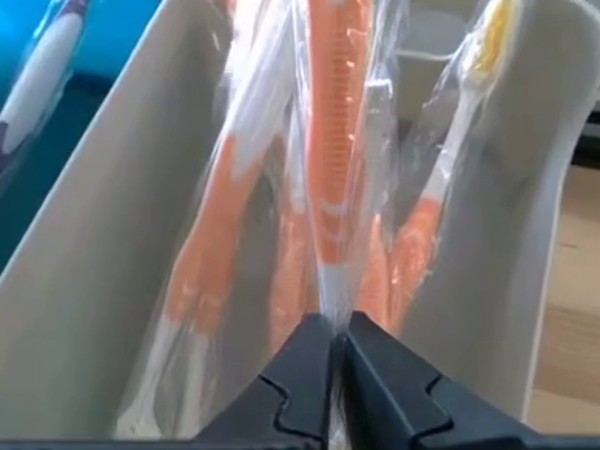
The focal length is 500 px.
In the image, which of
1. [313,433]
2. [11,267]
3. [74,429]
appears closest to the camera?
[313,433]

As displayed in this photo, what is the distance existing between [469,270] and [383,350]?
0.393 feet

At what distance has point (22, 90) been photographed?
0.640 feet

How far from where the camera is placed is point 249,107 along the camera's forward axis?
149 mm

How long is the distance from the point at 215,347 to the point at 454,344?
8.6 centimetres

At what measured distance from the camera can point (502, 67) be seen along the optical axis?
14.2 cm

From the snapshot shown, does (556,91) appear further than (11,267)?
Yes

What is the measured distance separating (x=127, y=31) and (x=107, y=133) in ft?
0.25

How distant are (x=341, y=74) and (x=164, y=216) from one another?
9.8 centimetres

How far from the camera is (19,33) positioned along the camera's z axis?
222 millimetres

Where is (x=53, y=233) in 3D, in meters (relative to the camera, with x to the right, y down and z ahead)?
(-0.069, 0.002, 0.138)

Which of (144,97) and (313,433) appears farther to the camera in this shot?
(144,97)

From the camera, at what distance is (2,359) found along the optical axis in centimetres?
12.9

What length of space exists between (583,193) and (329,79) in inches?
5.91

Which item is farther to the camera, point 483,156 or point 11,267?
point 483,156

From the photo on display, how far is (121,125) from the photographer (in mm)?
155

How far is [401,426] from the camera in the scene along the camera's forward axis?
2.37 inches

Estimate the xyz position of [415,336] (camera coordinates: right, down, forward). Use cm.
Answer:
(4.2, 4.1, 18.3)

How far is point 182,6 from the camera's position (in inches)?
6.73

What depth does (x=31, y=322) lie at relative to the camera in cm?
13.6

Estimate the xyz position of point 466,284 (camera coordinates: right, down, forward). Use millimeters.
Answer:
(63, 23, 189)

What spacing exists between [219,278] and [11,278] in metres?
0.06

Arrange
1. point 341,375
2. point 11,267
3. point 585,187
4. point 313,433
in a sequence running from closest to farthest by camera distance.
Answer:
point 313,433 → point 341,375 → point 11,267 → point 585,187
